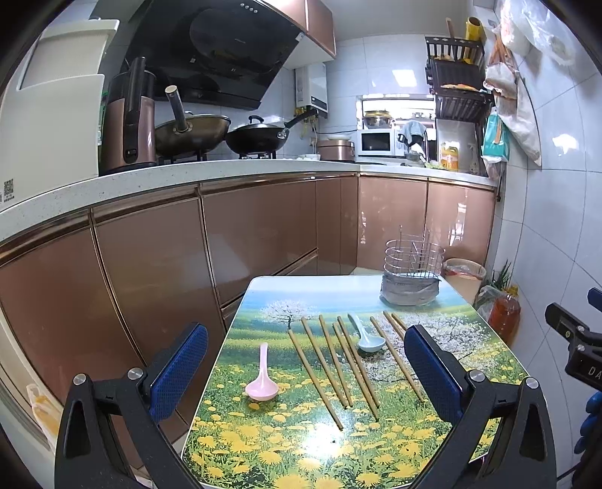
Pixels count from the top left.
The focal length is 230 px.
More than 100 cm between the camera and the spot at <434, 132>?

Yes

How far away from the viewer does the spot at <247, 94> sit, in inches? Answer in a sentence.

The spot at <247, 94> appears at a camera distance of 41.8 in.

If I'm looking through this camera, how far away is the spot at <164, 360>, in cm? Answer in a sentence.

The camera is separated from the spot at <164, 360> by 7.6 cm.

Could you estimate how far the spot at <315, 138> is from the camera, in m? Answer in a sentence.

The spot at <315, 138> sits 1.920 m from the camera.

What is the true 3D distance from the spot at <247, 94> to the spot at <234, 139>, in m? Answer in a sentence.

A string stretched from the spot at <247, 94> to the spot at <234, 139> would measure 0.423 m.

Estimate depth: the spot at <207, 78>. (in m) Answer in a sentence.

The spot at <207, 78> has a depth from the camera of 0.793 m.

